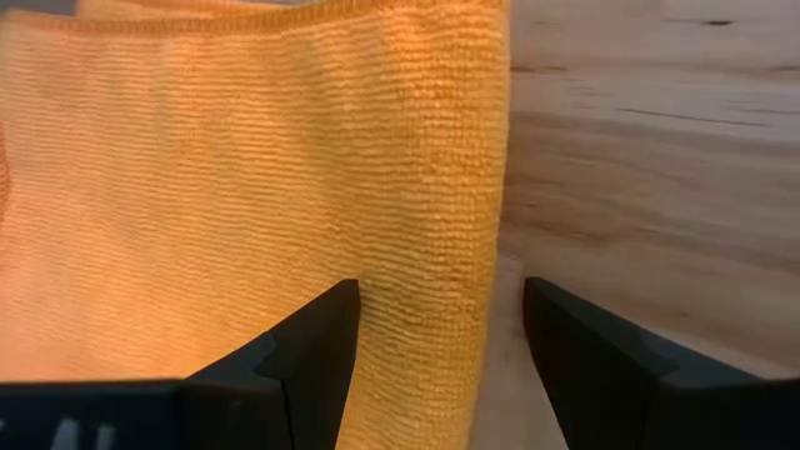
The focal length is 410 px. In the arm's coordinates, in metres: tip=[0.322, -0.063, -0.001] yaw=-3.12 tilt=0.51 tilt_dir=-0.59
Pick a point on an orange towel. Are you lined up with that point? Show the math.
Orange towel: at (256, 155)
Where the gripper would land: (447, 294)
Gap right in the image ≈ -0.064 m
Gap up in the image ≈ 0.039 m
Image right, in the arm's axes = (cos(yaw), sin(yaw)) = (cos(-3.12), sin(-3.12)) = (-1.000, -0.022)
Image up, in the arm's axes = (-sin(yaw), cos(yaw)) = (0.022, -1.000)
Move = gap right × image right + gap up × image up = -0.064 × (-1.000, -0.022) + 0.039 × (0.022, -1.000) = (0.065, -0.038) m
Goal = tip + move = (0.322, -0.063) + (0.065, -0.038) = (0.387, -0.101) m
Distance to move = √(0.065² + (-0.038)²) = 0.075 m
Lined up (within 0.02 m)? 0.075 ≥ 0.02, so no
